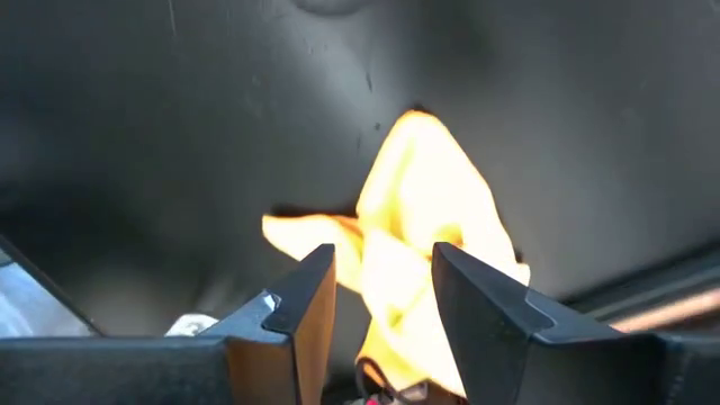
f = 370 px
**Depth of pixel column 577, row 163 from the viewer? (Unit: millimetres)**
About 266 millimetres.

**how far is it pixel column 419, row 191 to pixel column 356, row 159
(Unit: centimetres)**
roughly 6.0 centimetres

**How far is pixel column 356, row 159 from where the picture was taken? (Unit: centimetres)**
The camera is 29.5 centimetres from pixel column 356, row 159.

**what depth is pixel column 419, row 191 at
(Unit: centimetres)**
It's 26.7 centimetres away.

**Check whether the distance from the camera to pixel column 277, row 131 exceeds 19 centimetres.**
yes

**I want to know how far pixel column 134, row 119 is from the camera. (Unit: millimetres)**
Roughly 319 millimetres from the viewpoint.

